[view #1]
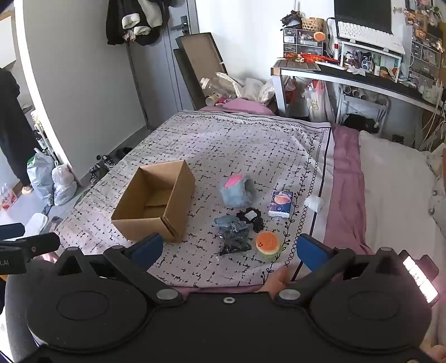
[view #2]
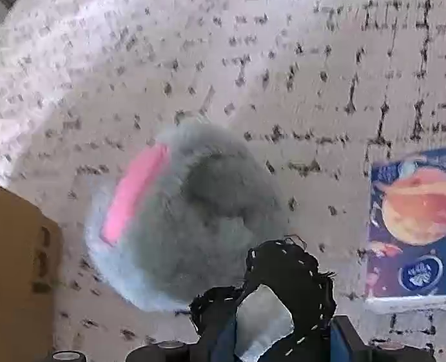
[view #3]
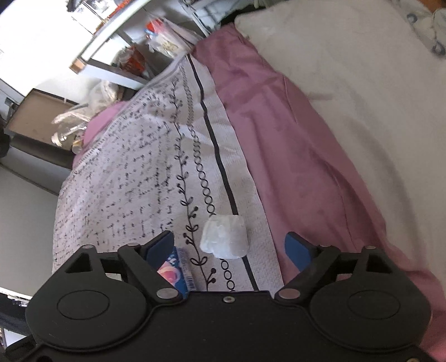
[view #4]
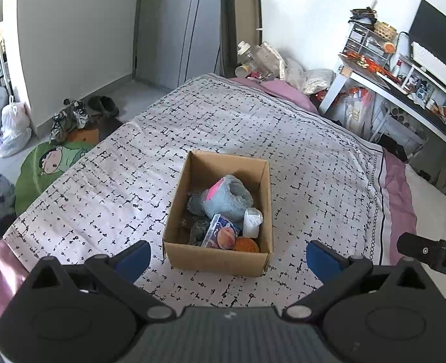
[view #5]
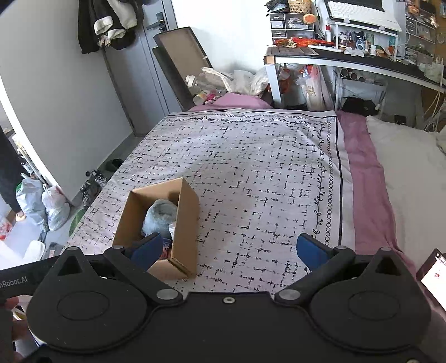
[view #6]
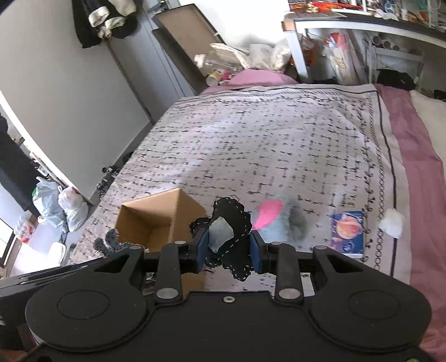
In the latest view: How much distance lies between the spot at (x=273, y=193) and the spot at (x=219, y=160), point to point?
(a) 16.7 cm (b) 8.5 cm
a
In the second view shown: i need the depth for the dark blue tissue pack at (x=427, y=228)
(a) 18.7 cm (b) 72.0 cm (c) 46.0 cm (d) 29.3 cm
a
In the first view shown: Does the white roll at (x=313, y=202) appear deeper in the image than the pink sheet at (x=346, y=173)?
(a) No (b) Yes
a
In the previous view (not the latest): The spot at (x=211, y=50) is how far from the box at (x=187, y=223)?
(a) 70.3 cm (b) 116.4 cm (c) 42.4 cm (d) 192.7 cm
b
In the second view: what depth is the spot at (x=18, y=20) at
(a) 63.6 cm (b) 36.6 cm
a
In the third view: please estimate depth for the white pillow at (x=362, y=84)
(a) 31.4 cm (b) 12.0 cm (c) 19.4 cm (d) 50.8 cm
c
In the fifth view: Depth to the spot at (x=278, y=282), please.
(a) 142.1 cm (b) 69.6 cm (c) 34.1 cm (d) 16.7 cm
c
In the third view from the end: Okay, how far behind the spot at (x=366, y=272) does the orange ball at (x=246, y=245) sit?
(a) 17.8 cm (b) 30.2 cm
b
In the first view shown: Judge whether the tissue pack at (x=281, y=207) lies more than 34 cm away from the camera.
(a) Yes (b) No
a
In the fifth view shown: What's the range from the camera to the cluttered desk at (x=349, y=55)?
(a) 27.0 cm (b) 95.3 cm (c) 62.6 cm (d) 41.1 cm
c
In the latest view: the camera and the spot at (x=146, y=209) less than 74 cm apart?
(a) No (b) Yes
b
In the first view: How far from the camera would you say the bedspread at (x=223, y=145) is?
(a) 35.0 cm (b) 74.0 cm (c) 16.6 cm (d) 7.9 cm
b
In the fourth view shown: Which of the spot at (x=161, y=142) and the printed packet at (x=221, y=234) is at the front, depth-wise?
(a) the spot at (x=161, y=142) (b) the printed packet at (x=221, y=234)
b
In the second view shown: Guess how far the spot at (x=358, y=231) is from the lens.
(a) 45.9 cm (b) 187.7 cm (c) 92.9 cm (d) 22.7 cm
d
